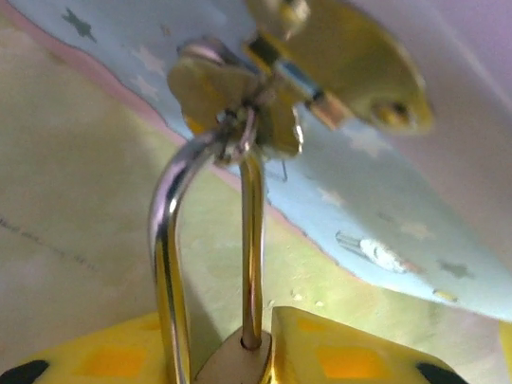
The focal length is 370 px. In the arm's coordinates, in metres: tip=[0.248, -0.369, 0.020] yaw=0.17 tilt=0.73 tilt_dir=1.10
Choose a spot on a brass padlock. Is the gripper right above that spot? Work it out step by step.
Brass padlock: at (228, 379)
Spot straight below the gripper: (229, 302)
Gap right in the image ≈ -0.009 m
Gap up in the image ≈ -0.011 m
Image right, in the arm's axes = (cos(yaw), sin(yaw)) = (cos(0.17), sin(0.17)) = (0.986, 0.169)
Image up, in the arm's axes = (-sin(yaw), cos(yaw)) = (-0.169, 0.986)
Move = gap right × image right + gap up × image up = -0.009 × (0.986, 0.169) + (-0.011) × (-0.169, 0.986) = (-0.007, -0.012) m
New position = tip + move = (0.248, -0.369) + (-0.007, -0.012) = (0.241, -0.381) m
Distance to move = √((-0.007)² + (-0.012)²) = 0.014 m
Lined up (within 0.02 m)? 0.014 < 0.02, so yes
